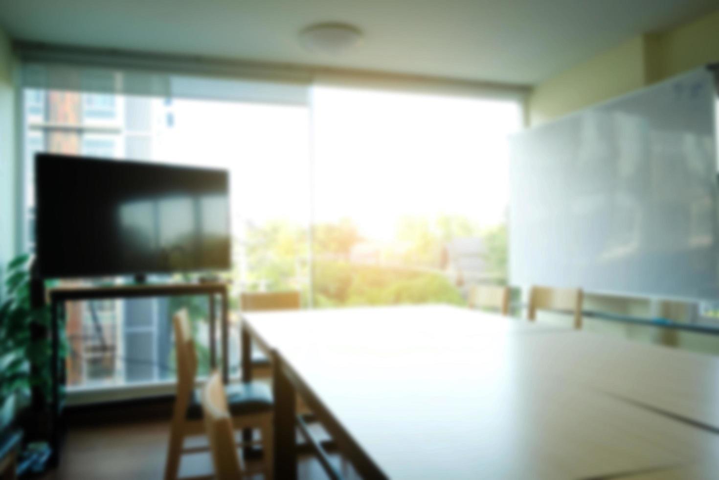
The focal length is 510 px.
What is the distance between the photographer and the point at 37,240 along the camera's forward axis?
309 cm

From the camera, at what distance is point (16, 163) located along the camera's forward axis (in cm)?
372

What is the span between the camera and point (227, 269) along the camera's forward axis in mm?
3762

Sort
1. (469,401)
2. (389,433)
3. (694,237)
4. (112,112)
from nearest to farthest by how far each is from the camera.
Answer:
(389,433)
(469,401)
(694,237)
(112,112)

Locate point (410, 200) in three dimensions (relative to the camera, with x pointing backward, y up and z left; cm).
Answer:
(-489, 38, -48)

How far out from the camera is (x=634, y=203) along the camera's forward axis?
353 cm

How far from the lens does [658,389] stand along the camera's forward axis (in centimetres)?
130

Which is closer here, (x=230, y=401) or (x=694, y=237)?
(x=230, y=401)

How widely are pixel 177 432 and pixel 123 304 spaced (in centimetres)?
209

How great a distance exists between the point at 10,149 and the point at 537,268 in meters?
4.21

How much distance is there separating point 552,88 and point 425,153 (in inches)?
50.9

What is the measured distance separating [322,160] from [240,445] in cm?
272

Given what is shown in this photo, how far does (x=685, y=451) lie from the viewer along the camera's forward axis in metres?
0.90

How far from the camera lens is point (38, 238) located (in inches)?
122

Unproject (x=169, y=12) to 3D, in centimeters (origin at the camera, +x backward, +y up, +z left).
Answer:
(-328, 145, 122)

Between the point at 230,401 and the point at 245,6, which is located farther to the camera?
the point at 245,6

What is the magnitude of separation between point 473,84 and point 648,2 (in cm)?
176

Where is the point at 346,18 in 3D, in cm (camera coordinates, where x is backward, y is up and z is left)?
(-339, 147, 9)

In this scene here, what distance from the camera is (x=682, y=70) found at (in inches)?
141

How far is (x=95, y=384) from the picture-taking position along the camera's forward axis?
3922mm

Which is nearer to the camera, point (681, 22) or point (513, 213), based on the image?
point (681, 22)

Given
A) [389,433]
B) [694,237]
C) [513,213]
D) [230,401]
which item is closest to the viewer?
[389,433]

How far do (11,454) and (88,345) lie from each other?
1.99 m
